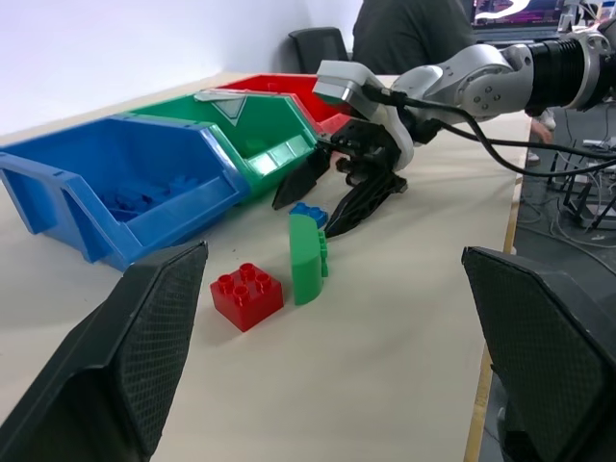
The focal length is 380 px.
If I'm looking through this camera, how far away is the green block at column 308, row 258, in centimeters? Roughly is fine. 23 cm
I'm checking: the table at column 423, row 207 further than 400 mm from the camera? no
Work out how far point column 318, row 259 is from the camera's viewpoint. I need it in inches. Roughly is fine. 9 in
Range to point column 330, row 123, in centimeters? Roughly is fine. 42 cm
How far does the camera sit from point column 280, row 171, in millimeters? 339 mm
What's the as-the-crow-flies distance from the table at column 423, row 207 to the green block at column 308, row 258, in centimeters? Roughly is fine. 14 cm
